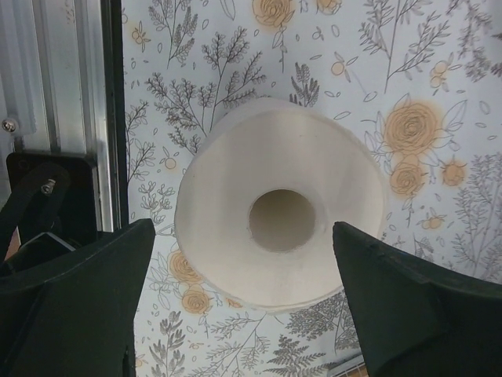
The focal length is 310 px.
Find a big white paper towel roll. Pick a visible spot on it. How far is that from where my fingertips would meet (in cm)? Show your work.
Where the fingertips would meet: pixel (242, 228), depth ≈ 14.9 cm
Big white paper towel roll: pixel (278, 173), depth ≈ 14.8 cm
Forward = object depth − fingertip depth = 14.8 − 14.9 = -0.1 cm
Right of the fingertips ≈ 1.7 cm
Down from the fingertips ≈ -2.7 cm
Total distance = √(forward² + right² + down²) = √((-0.1)² + 1.7² + (-2.7)²) = 3.2 cm
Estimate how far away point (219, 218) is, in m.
0.156
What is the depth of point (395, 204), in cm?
26.4
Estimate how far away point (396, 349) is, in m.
0.087
